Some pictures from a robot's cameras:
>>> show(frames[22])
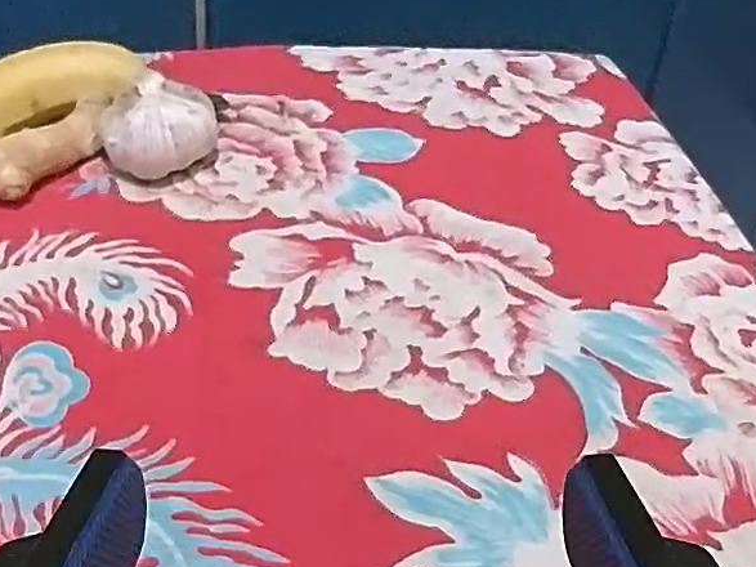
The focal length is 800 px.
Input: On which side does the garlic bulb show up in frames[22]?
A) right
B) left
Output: B)
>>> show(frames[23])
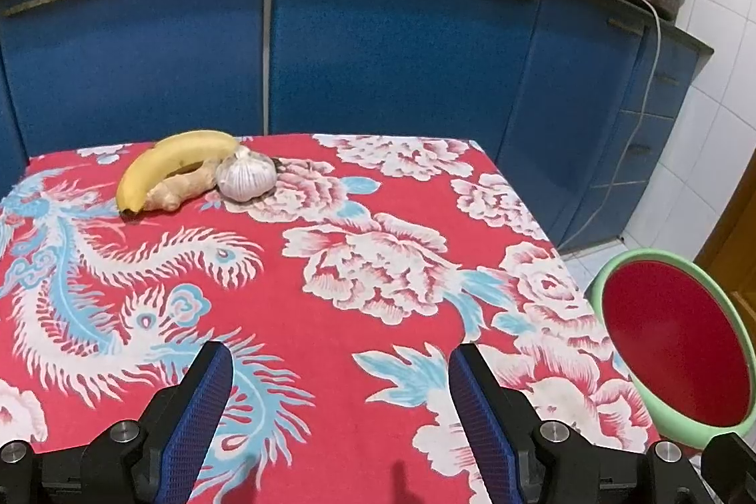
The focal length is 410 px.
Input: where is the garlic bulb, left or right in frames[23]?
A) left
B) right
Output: A)
